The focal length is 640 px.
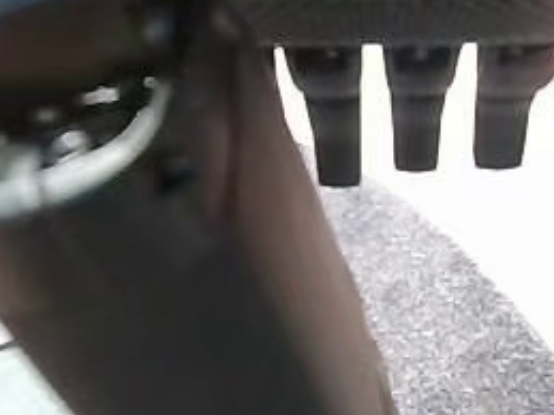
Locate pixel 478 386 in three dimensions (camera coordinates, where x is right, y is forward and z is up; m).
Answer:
(0.146, 0.453, -0.131)

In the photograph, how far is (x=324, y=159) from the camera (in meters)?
0.146

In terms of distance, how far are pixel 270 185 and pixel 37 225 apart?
22 millimetres

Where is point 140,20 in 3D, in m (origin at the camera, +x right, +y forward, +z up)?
(-0.011, 0.056, 0.016)

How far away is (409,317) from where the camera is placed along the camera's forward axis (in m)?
0.546

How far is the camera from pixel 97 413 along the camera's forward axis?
0.069m

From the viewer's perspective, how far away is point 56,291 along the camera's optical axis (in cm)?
6.1

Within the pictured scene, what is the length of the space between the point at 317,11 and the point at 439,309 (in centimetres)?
50.1

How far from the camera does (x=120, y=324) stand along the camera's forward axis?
0.062m

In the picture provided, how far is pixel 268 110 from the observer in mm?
68

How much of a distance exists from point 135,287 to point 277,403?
0.022 m

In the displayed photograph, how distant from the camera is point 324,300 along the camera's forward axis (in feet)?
0.243

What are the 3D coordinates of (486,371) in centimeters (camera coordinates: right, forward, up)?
(15.5, 45.9, -12.1)

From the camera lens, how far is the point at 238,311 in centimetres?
6.5

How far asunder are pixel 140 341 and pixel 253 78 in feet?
0.091

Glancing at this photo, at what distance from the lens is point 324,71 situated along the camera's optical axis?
123mm

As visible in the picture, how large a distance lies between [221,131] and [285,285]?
0.018m

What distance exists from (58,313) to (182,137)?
0.79 inches
